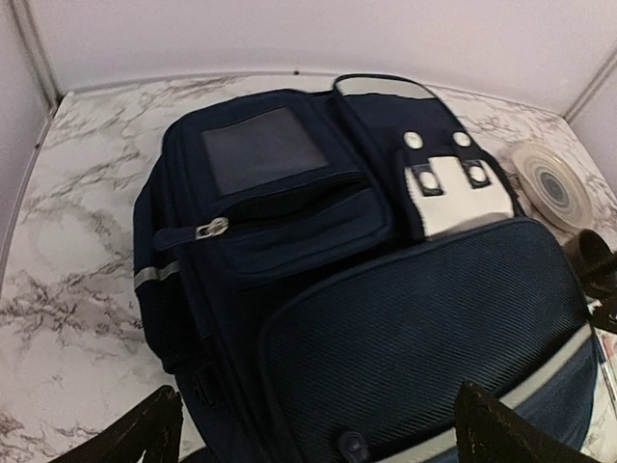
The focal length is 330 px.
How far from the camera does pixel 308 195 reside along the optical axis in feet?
0.669

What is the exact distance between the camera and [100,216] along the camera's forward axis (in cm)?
30.7

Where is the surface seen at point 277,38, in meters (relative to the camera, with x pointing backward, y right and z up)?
(-0.448, -0.059, 0.317)

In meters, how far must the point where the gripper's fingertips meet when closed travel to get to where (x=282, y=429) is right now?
0.064

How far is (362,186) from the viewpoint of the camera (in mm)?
209

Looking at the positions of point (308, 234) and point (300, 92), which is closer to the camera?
point (308, 234)

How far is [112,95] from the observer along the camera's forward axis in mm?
402

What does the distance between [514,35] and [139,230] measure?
70.8 centimetres

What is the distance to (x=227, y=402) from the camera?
16.9 centimetres

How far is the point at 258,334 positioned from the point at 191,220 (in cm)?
8.3

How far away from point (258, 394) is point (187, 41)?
1.628ft

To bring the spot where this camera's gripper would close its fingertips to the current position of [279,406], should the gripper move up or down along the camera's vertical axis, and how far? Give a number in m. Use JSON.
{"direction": "down", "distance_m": 0.029}

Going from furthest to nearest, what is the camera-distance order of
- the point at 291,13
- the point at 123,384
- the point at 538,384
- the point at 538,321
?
the point at 291,13, the point at 123,384, the point at 538,321, the point at 538,384

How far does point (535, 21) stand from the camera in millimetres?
442

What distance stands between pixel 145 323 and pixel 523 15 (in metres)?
0.750

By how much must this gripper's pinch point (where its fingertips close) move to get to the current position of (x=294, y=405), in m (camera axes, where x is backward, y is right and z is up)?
(-0.051, -0.011, -0.029)

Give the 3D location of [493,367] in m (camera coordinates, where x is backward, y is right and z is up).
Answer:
(-0.161, 0.105, -0.076)

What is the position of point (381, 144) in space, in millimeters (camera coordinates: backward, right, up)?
(-231, 50, 69)

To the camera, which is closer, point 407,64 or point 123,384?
point 123,384

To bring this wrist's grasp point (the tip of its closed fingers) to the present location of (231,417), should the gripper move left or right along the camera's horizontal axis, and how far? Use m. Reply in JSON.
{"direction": "left", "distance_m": 0.051}

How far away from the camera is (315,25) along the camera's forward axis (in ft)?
1.447

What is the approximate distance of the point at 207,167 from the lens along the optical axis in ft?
0.704

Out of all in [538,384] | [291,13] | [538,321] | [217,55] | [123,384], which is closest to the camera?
[538,384]

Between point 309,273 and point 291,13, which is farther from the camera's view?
point 291,13

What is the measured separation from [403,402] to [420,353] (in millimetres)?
28

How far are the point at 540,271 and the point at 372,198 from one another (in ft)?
0.442

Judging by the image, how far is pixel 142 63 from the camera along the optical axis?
1.389 feet
